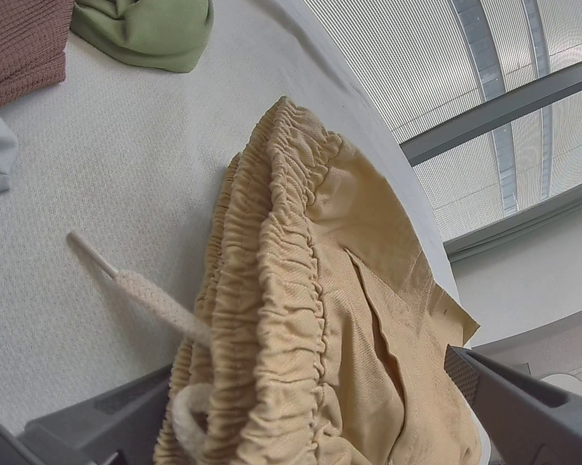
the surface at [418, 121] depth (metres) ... 1.17
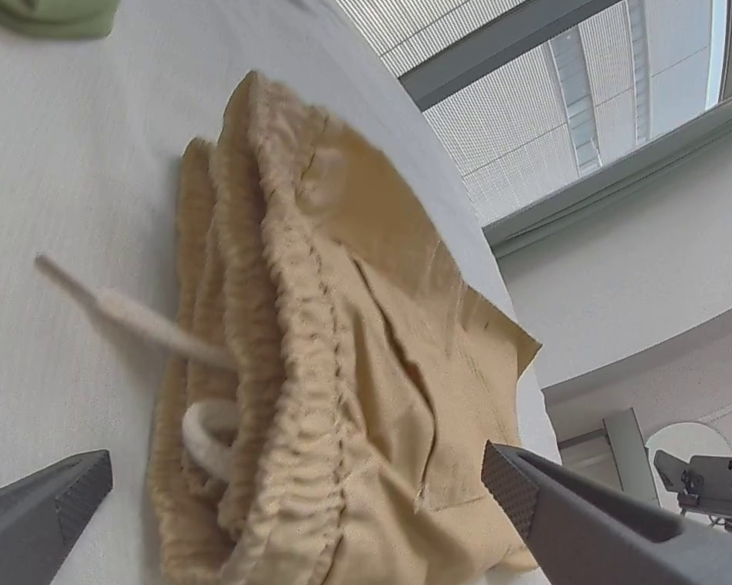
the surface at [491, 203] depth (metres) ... 2.00
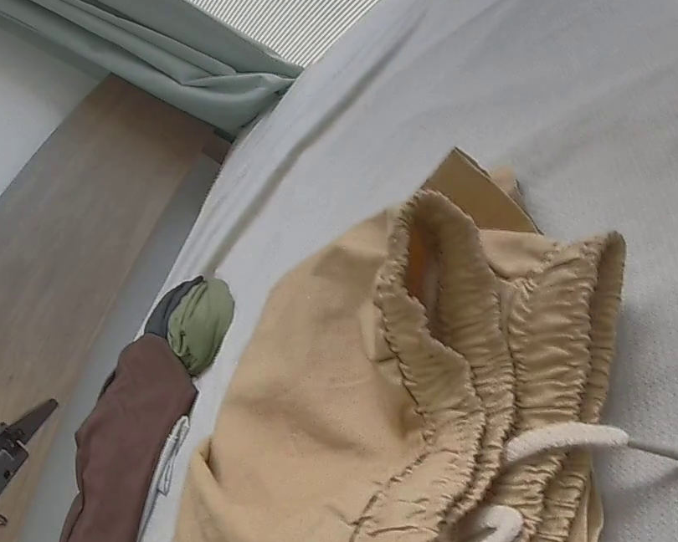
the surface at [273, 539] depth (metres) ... 0.12
